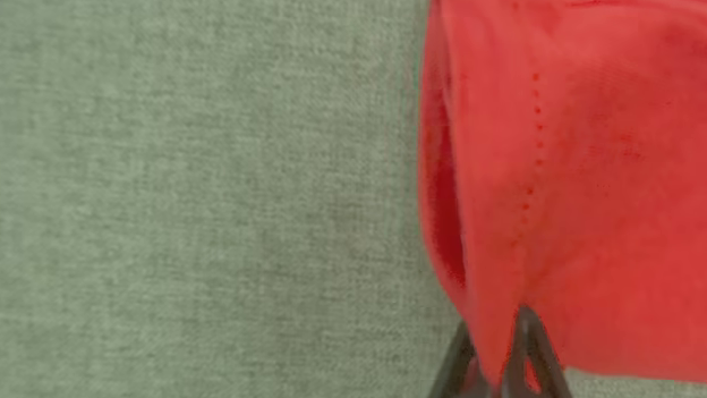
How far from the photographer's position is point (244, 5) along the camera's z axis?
11.2 cm

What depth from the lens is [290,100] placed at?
11.3cm

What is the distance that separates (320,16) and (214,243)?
0.156ft

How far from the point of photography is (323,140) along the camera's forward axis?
0.372ft

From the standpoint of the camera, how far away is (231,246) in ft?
0.380

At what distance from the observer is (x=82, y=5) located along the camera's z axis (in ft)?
0.379

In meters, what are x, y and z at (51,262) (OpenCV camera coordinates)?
(-0.056, 0.013, 0.118)

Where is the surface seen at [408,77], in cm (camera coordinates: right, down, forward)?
(1.1, -2.4, 11.2)

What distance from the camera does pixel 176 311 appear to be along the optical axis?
117 mm

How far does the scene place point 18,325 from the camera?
0.390ft

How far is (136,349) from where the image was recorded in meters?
0.118

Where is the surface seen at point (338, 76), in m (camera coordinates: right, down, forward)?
(-0.002, -0.023, 0.112)

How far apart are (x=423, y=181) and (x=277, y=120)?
0.030 m

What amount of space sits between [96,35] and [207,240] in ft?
0.135

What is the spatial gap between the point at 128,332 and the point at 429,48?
80 mm

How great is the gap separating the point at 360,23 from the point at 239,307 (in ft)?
0.197

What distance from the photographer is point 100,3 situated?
0.115m

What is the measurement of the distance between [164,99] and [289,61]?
23 mm
